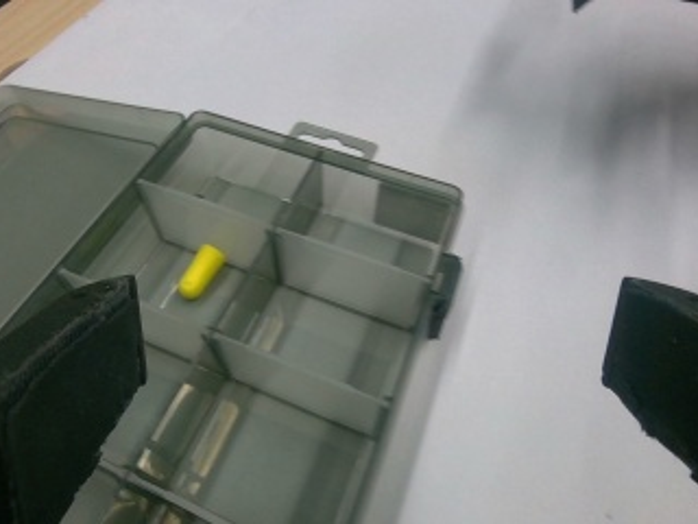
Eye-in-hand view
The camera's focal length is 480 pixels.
farther item, point column 280, row 293 vs point column 20, row 25 = Point column 20, row 25.
camera distance difference point column 107, row 156 vs point column 465, row 352 = 3.9 cm.
less depth (point column 262, row 481 vs point column 651, row 175) = Point column 262, row 481.
point column 402, row 280 z-depth = 17.9 cm.
Euclidean point column 262, row 481–point column 20, row 25 = 40.2 cm.
